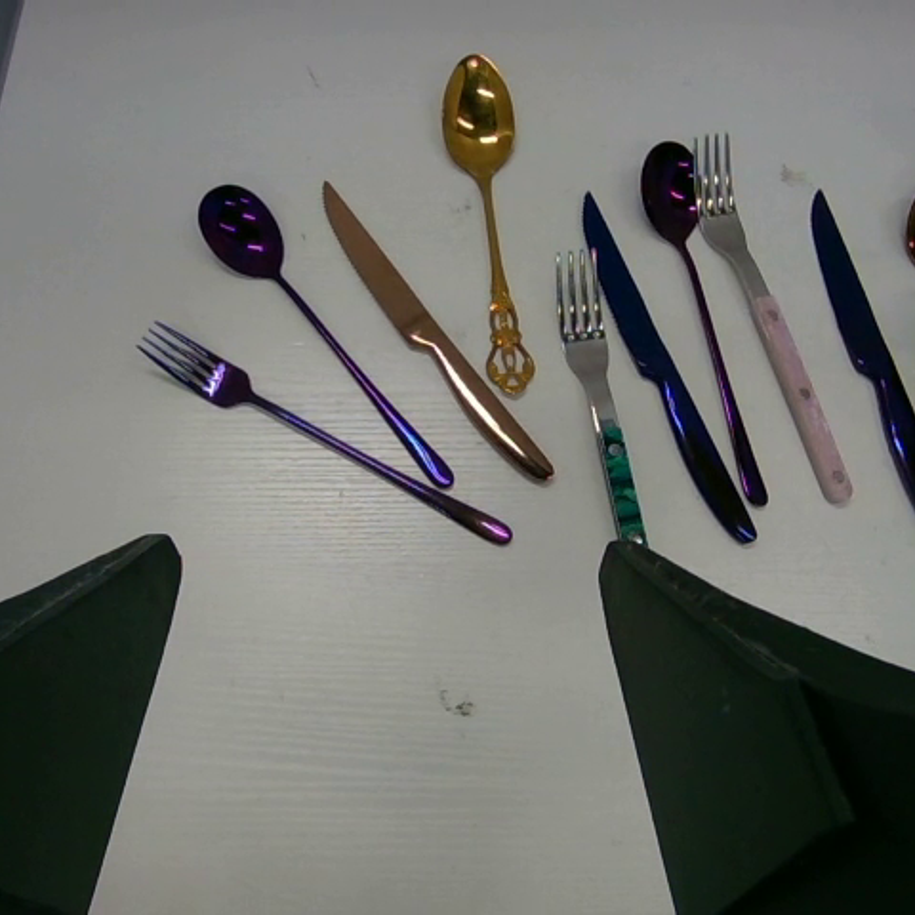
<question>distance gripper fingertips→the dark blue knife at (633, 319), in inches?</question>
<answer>11.7in</answer>
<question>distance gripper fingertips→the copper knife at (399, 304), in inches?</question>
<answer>10.9in</answer>
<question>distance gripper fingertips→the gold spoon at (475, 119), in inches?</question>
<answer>13.7in</answer>
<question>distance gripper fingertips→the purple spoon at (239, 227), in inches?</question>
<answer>11.9in</answer>
